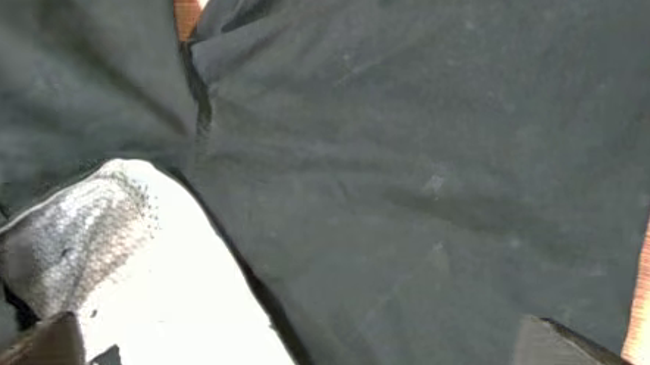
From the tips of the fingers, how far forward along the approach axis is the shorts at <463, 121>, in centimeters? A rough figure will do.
About 18 centimeters.
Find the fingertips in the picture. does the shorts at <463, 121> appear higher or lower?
Higher.
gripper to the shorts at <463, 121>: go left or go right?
Right.
